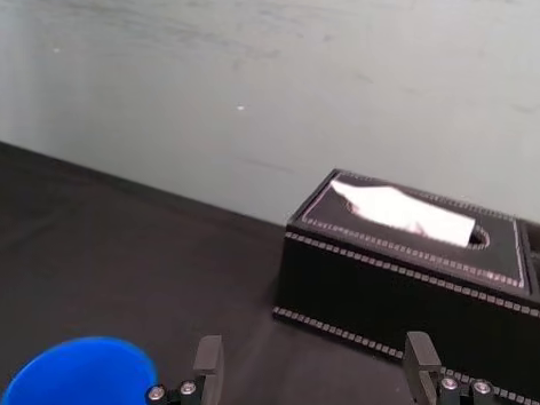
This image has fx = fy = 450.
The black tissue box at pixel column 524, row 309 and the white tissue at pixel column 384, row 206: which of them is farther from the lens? the white tissue
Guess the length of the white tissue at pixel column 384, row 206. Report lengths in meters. 0.113 m
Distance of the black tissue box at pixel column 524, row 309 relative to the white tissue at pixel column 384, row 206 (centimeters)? 12.6 cm
